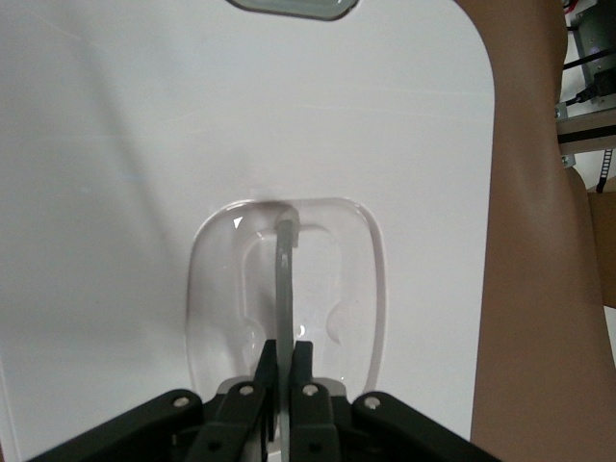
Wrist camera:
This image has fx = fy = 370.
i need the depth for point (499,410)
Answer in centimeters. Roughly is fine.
45 cm
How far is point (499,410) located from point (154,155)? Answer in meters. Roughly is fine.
0.49 m
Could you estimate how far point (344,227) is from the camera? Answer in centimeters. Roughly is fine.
19 cm
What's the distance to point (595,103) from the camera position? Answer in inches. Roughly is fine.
19 in
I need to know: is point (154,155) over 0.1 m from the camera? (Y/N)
Y
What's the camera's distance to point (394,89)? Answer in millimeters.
192 mm
